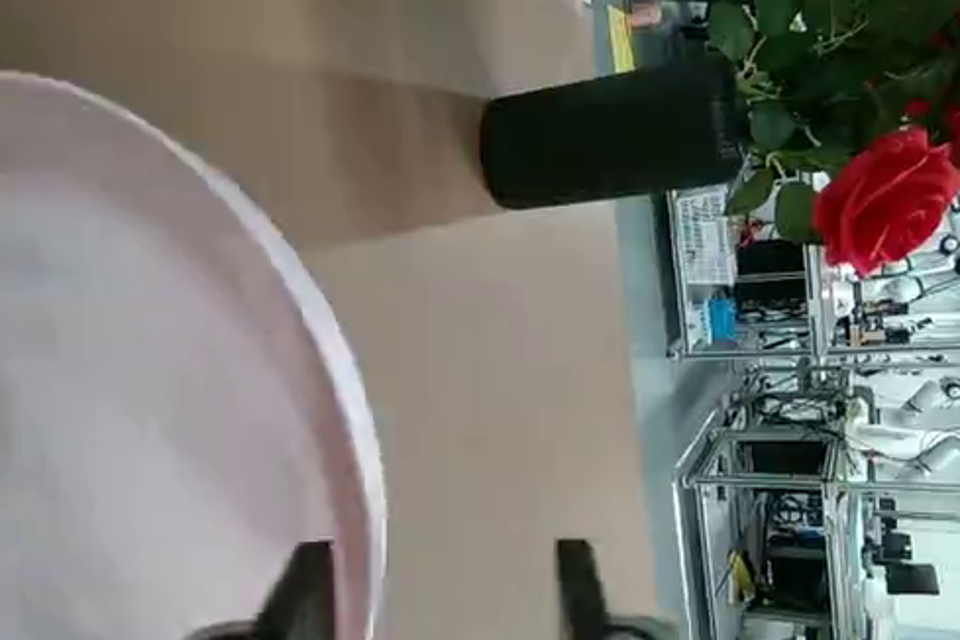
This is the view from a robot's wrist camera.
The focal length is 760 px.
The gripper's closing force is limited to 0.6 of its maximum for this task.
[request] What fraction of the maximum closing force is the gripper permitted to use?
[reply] 0.6 of the maximum
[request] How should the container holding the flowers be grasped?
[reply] Around its body, kept upright
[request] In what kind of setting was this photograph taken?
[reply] It appears to be a laboratory or workshop with metal-framed workstations and robotic equipment in the background.
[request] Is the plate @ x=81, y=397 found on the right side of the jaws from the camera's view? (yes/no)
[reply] No
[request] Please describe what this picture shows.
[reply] A sideways view from a gripper shows a large pale pink round dish and a black vase of red roses on a light brown tabletop, with metal-framed workstations and equipment behind them.
